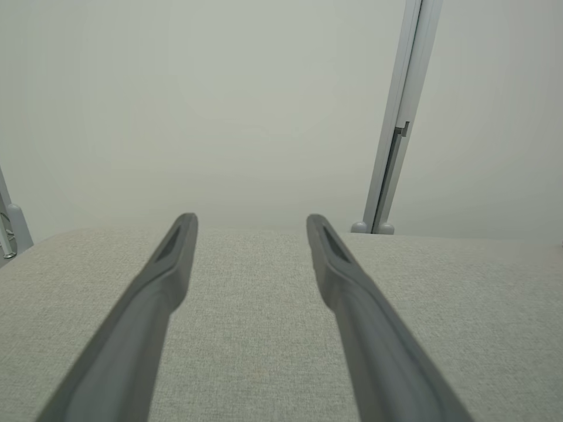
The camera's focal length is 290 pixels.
[request] Find the difference in distance from the camera, pixel <71, 347> versus pixel <145, 340>. (in inches) No need to be exact. Digits only.
[reply] 7
[request] Where along the depth axis is pixel <471, 380>, counting from the camera (inches)? No need to be exact. Digits only.
[reply] 10
[request] What's the depth of pixel <65, 272> in this frame (inches)? No need to be exact. Digits only.
[reply] 13
